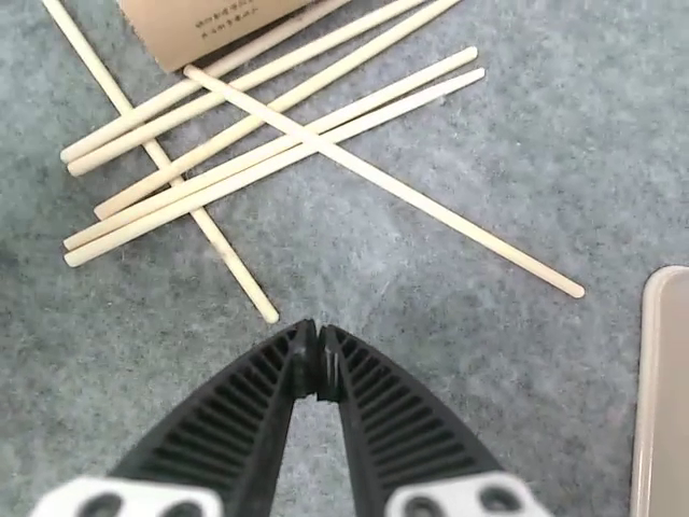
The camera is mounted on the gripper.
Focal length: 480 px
Input: Determine whether the spot at pixel (88, 293) is located at a distance greater than 42 centimeters from the camera. Return JSON.
Output: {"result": false}
Input: what depth is the spot at pixel (399, 360) at
(in cm) Return JSON.
Output: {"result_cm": 20.4}
Input: Depth of the chopsticks @ (280, 139) from the viewer in cm? Return JSON.
Output: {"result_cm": 20.5}
Input: How far are the spot at pixel (209, 251) and the spot at pixel (469, 423) from each other in cm? Return JSON.
Output: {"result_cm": 13.0}
Input: Depth of the spot at pixel (209, 251) from the viewer in cm? Return JSON.
Output: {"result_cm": 19.7}
Input: What's the as-the-crow-flies distance from the chopsticks @ (280, 139) to the spot at pixel (399, 360) in cm? Return JSON.
Output: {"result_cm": 10.6}
